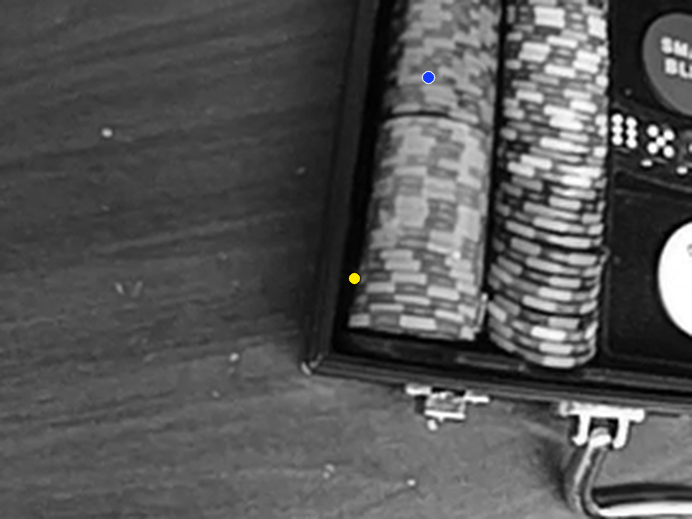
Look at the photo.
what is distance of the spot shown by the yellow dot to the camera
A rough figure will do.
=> About 0.27m.
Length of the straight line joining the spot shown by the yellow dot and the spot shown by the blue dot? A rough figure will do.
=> About 0.07m.
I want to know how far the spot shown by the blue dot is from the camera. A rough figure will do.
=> About 0.27m.
